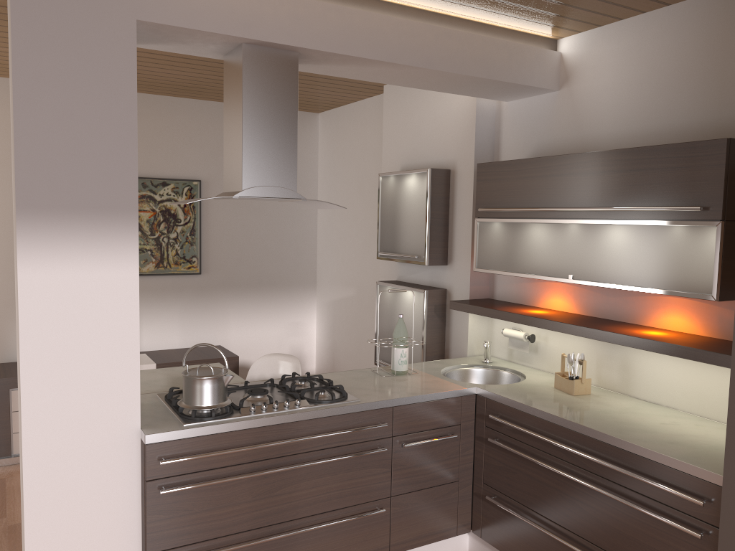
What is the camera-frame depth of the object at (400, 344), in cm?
338.9
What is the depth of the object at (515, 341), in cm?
362.1
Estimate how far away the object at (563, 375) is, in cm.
312.8
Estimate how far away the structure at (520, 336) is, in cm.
361.8
